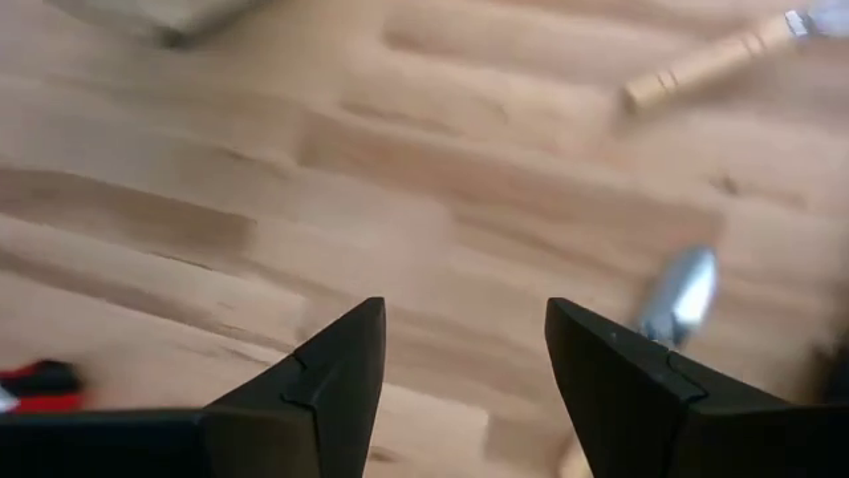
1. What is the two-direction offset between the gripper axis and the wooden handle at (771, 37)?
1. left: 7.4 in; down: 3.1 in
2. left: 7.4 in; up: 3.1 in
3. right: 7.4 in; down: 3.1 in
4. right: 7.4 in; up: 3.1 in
4
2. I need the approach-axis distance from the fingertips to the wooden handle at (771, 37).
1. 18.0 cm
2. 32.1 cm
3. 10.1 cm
1
